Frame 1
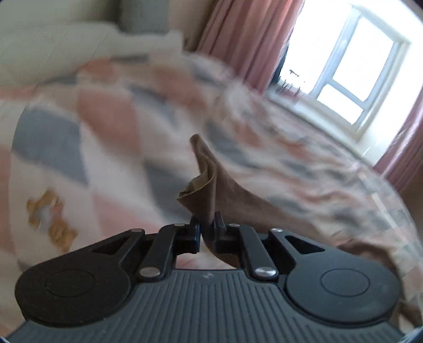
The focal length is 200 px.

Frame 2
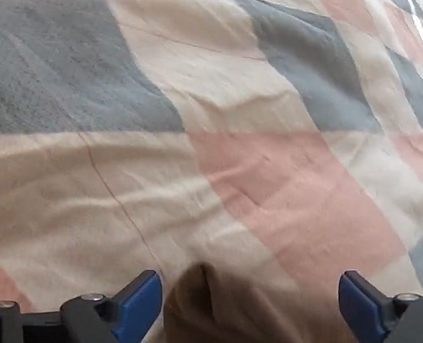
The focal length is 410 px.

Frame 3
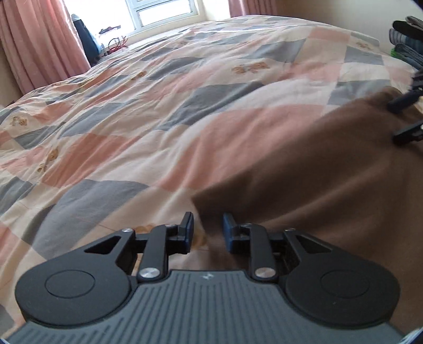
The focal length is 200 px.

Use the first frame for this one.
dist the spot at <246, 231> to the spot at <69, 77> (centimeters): 60.8
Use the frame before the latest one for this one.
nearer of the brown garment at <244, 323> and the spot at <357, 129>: brown garment at <244, 323>
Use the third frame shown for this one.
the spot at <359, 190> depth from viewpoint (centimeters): 10.4
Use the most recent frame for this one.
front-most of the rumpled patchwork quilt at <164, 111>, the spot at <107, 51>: rumpled patchwork quilt at <164, 111>
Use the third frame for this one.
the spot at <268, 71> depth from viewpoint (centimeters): 33.1
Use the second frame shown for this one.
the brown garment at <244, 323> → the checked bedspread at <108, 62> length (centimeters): 15.7
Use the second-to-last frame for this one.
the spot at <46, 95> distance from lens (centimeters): 17.2
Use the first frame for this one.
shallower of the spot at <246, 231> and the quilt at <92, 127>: spot at <246, 231>
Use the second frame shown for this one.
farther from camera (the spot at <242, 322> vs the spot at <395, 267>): spot at <395, 267>
